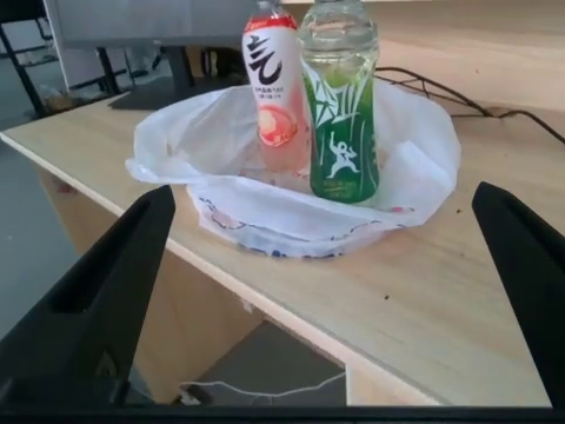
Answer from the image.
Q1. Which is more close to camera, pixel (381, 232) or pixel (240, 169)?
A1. Pixel (381, 232) is nearer the lens.

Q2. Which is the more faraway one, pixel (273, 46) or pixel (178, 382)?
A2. I'd go with pixel (178, 382).

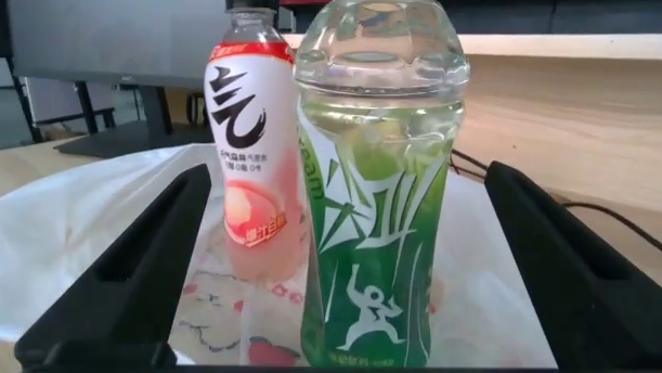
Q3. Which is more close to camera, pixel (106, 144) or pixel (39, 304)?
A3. Pixel (39, 304) is nearer the lens.

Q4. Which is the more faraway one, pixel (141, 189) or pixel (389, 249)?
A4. I'd go with pixel (141, 189).

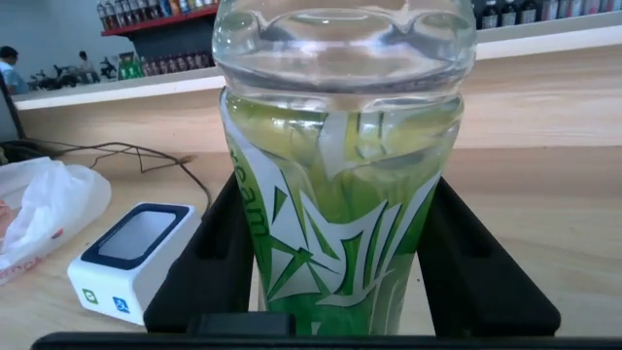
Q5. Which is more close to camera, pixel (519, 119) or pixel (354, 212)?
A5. Pixel (354, 212) is nearer the lens.

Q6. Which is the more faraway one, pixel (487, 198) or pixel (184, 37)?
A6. I'd go with pixel (184, 37).

